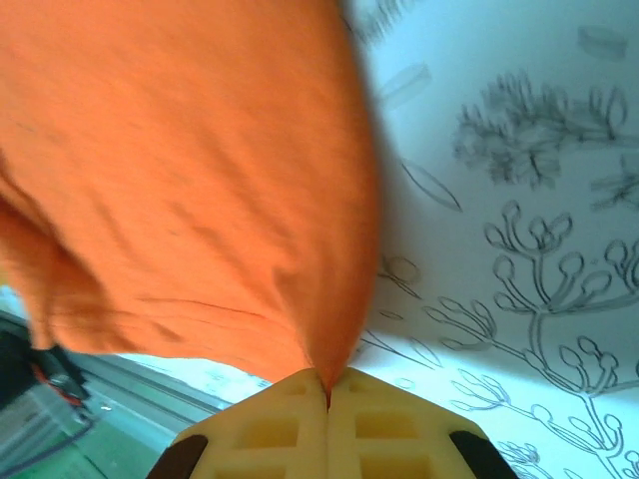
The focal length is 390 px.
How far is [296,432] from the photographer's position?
0.229ft

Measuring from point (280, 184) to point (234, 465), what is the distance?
0.185 feet

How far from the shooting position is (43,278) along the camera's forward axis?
0.595ft

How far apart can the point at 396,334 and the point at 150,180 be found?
0.273 feet

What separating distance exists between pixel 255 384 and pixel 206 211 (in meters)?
0.09

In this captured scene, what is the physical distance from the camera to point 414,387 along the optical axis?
11.0 cm

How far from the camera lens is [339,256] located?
91mm

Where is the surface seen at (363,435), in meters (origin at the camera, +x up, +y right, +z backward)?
(-0.036, 0.008, -0.071)

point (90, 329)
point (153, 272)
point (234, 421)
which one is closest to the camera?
point (234, 421)

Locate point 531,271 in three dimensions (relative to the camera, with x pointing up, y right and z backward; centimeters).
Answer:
(-0.6, 3.9, -7.3)

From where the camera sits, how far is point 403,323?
9.8cm

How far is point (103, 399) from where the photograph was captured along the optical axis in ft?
1.14

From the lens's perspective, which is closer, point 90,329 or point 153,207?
point 153,207

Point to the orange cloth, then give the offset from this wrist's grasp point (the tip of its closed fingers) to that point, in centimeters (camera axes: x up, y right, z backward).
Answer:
(201, 180), offset (5.1, -3.3, -0.9)

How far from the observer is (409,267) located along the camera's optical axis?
0.09 m

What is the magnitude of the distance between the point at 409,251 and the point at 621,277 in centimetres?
3.7

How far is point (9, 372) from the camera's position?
36.2 cm

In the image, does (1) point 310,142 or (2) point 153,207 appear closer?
(1) point 310,142
